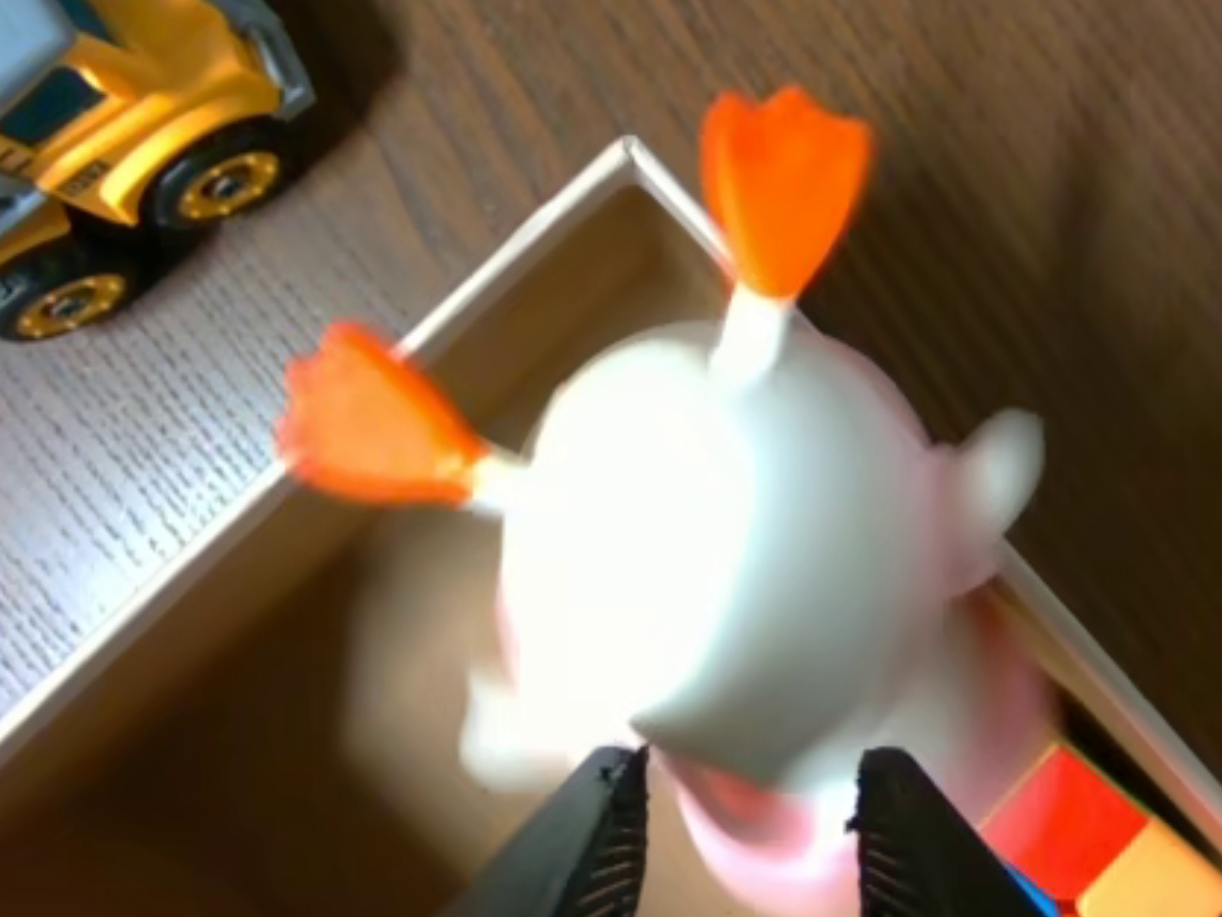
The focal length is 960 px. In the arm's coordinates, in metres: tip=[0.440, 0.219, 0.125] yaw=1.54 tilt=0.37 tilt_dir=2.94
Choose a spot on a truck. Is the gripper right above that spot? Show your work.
Truck: at (66, 83)
Where the gripper would land: (712, 582)
Offset right in the picture ≈ -0.111 m
Offset up in the picture ≈ 0.096 m
Picture right, in the arm's axes = (cos(yaw), sin(yaw)) = (cos(1.54), sin(1.54)) = (0.031, 1.000)
Picture up, in the arm's axes = (-sin(yaw), cos(yaw)) = (-1.000, 0.031)
Move = offset right × picture right + offset up × picture up = -0.111 × (0.031, 1.000) + 0.096 × (-1.000, 0.031) = (-0.099, -0.108) m
Goal = tip + move = (0.440, 0.219) + (-0.099, -0.108) = (0.341, 0.111) m
Distance to move = √((-0.099)² + (-0.108)²) = 0.147 m
Lined up (within 0.02 m)? 0.147 ≥ 0.02, so no
